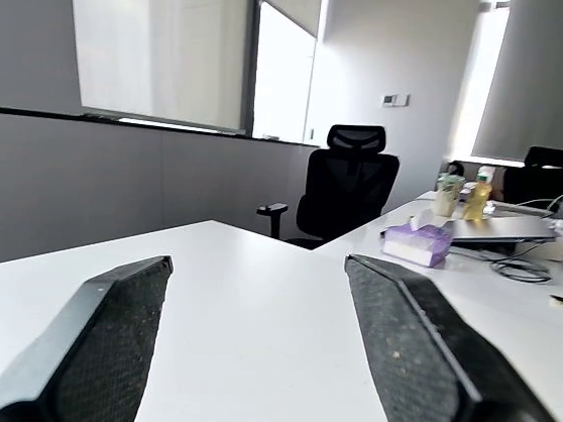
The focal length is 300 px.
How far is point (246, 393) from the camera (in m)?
0.257
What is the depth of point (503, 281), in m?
0.570
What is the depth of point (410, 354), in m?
0.063
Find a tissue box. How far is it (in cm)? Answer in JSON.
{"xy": [425, 246], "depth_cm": 57.7}
